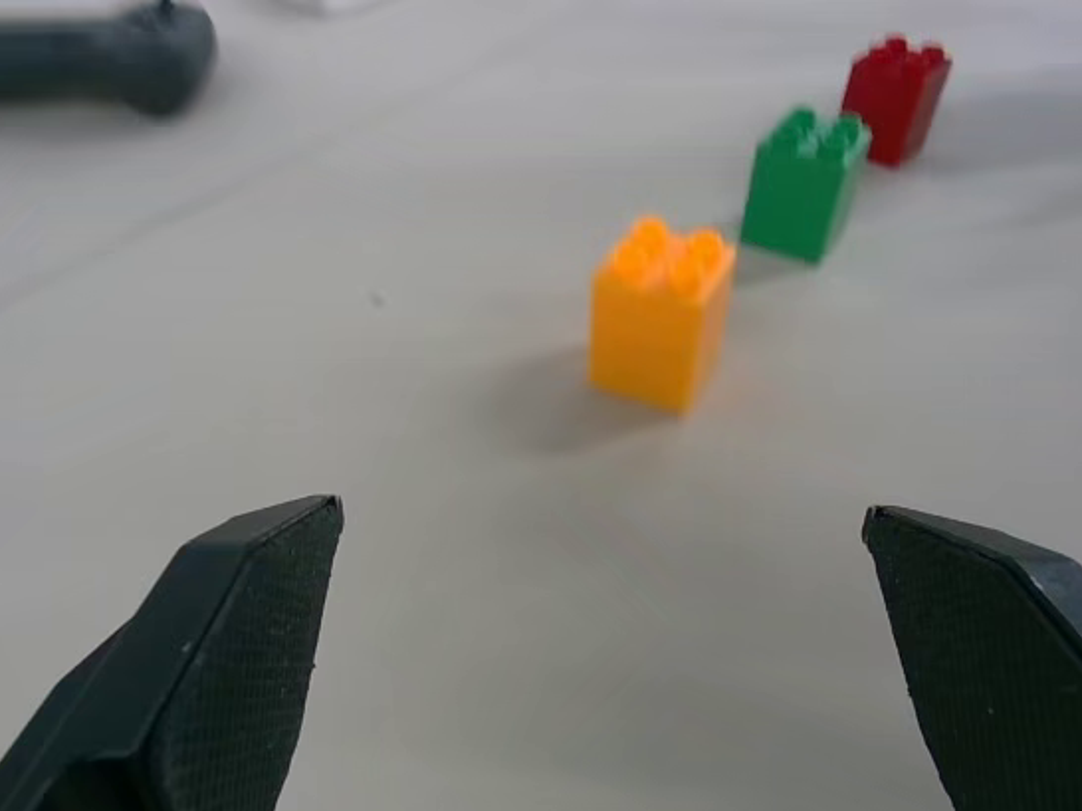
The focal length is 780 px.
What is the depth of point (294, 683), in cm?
8.3
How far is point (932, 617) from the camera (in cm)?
8.6
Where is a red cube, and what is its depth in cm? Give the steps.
Pixel: (896, 84)
Edge pixels: (849, 83), (931, 112)
Apparent size = sqrt((931 - 849)^2 + (112 - 83)^2) = 87 px
Actual size: about 3.9 cm
Distance = focal length * actual size / apparent size = 780 * 3.9 / 87 = 35.0 cm
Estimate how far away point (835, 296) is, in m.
0.27
